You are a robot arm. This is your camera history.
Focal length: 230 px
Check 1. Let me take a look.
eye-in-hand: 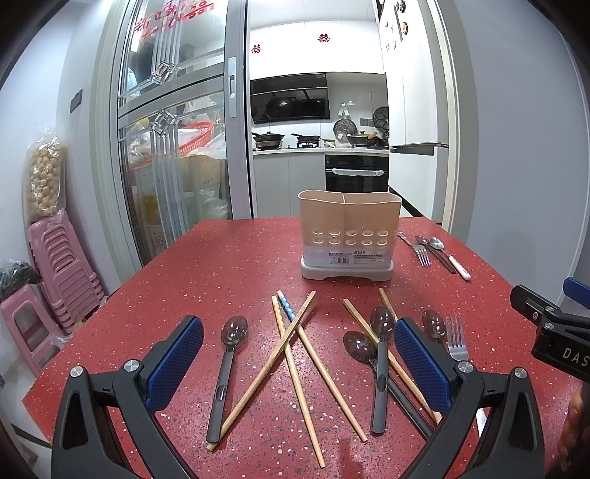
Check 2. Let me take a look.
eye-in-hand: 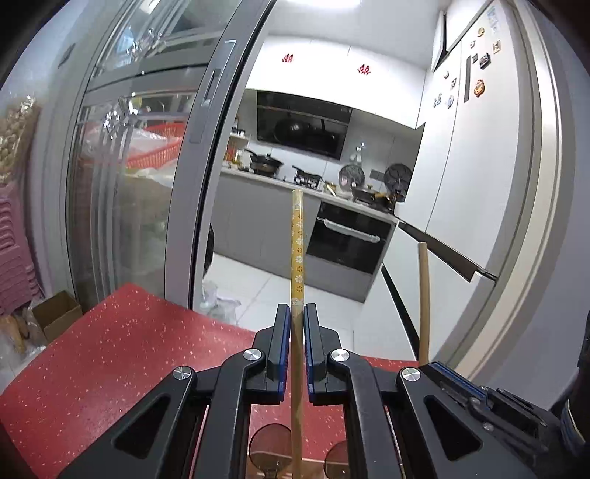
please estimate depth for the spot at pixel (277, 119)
195.0 cm
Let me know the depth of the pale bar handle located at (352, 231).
170.3 cm
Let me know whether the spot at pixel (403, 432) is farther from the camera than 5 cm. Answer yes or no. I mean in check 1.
Yes
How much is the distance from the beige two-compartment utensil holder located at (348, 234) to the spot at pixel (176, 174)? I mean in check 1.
72.7 cm
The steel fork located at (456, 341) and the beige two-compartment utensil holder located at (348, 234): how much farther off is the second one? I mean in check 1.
11.6 cm
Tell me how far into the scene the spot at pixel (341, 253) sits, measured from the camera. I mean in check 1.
33.9 cm
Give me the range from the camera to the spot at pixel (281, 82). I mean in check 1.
179.2 cm
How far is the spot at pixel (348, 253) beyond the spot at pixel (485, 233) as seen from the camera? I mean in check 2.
136.5 cm
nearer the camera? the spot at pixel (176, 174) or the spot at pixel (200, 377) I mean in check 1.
The spot at pixel (200, 377)
